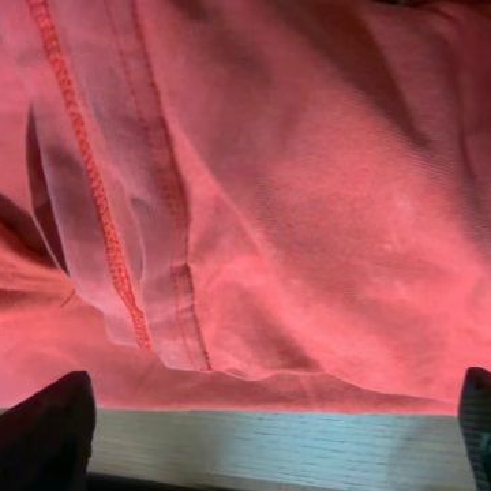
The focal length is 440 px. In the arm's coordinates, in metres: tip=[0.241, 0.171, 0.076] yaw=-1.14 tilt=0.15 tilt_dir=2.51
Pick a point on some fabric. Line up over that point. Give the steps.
Fabric: pixel (253, 205)
Where the gripper would land: (299, 263)
Offset right in the picture ~ -0.015 m
Offset up in the picture ~ 0.020 m
Picture right, in the arm's axes = (cos(yaw), sin(yaw)) = (cos(-1.14), sin(-1.14)) = (0.418, -0.909)
Picture up, in the arm's axes = (-sin(yaw), cos(yaw)) = (0.909, 0.418)
Move = offset right * picture right + offset up * picture up = -0.015 * (0.418, -0.909) + 0.020 * (0.909, 0.418) = (0.012, 0.022) m
Target = tip + move = (0.241, 0.171) + (0.012, 0.022) = (0.253, 0.193) m
Length of the move = sqrt(0.012**2 + 0.022**2) = 0.025 m
Lined up to begin with (within 0.02 m)? 0.025 >= 0.02, so no
